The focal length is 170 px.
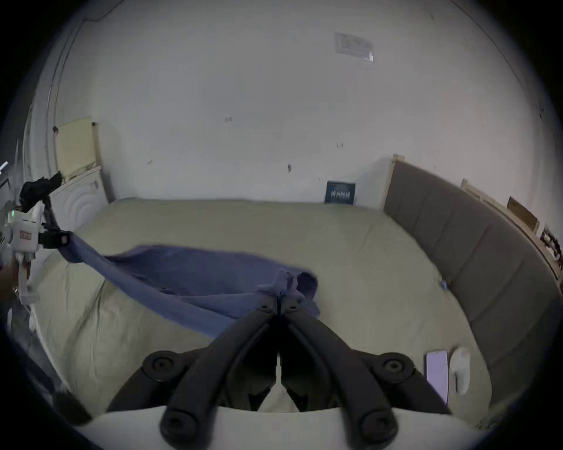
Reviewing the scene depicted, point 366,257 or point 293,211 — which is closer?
point 366,257

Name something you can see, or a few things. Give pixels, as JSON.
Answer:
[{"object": "shirt", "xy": [189, 273]}, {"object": "phone", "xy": [437, 375]}]

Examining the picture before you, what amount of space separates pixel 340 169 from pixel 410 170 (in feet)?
1.27

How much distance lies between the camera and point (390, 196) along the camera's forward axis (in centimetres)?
77.1

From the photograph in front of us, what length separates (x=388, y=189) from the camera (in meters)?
0.80

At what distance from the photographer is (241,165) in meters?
0.90

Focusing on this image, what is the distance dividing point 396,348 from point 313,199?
0.85 m

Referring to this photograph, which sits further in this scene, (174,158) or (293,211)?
(174,158)

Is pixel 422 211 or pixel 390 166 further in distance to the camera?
pixel 390 166

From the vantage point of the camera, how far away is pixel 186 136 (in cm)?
81.5

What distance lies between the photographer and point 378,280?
398 mm

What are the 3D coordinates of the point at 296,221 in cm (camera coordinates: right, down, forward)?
(6.3, -1.7, 68.1)

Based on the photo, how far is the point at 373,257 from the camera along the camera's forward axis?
0.48 meters

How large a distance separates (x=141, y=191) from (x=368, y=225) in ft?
5.15

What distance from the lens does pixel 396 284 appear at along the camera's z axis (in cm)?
37.6

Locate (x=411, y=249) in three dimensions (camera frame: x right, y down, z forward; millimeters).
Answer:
(473, 87, 484)

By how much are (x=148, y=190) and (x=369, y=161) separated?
155.0cm

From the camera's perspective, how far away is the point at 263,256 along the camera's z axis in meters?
0.49
